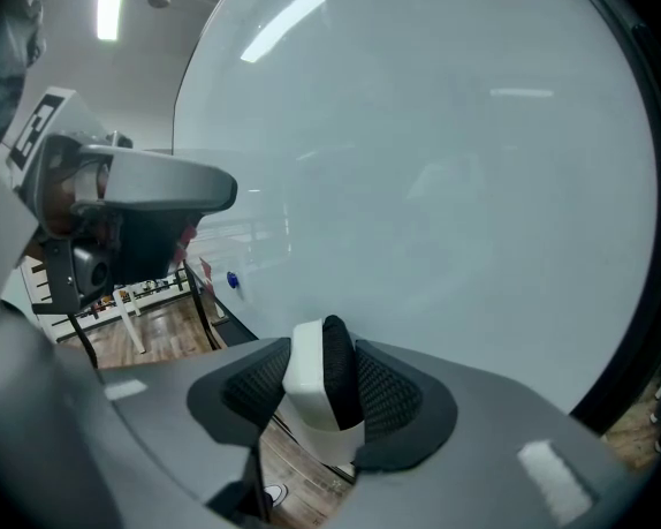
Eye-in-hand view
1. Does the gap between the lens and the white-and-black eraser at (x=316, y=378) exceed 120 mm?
No.
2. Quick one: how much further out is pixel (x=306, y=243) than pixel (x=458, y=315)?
About 63 mm.
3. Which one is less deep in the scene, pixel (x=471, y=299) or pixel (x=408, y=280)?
Pixel (x=471, y=299).
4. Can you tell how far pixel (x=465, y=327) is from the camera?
About 83 mm.
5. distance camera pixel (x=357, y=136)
About 95 mm.
